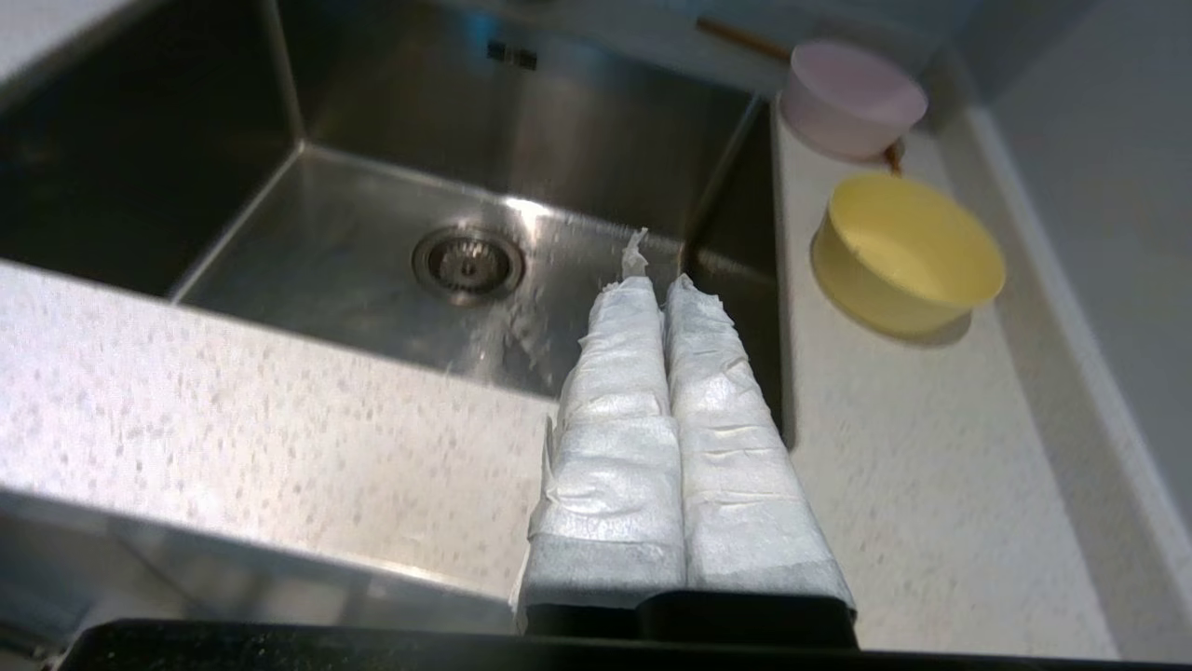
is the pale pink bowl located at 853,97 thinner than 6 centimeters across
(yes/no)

no

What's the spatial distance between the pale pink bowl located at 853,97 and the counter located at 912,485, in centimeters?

approximately 34.0 centimeters

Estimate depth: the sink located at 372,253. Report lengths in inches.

approximately 25.1 inches

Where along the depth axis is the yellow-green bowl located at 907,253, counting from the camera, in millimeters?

approximately 423 millimeters

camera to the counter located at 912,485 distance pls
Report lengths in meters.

approximately 0.321 meters

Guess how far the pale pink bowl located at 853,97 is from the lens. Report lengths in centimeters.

approximately 50.4 centimeters

